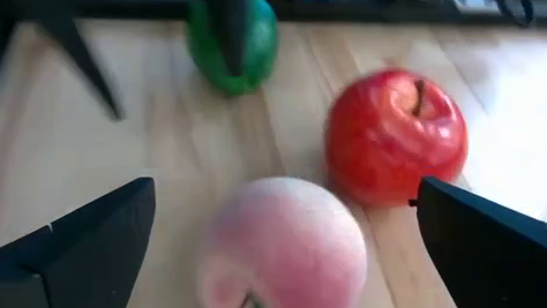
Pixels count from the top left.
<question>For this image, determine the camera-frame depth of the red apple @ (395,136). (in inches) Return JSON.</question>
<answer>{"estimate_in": 8.0}</answer>
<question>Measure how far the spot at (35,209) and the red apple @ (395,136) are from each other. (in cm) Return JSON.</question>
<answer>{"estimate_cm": 20.2}</answer>
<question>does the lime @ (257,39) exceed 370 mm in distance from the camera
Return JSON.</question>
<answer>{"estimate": false}</answer>
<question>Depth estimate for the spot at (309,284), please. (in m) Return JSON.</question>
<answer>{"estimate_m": 0.142}</answer>
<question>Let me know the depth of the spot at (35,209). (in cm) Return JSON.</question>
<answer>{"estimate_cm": 20.2}</answer>
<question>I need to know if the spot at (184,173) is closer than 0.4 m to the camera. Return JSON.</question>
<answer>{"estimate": true}</answer>
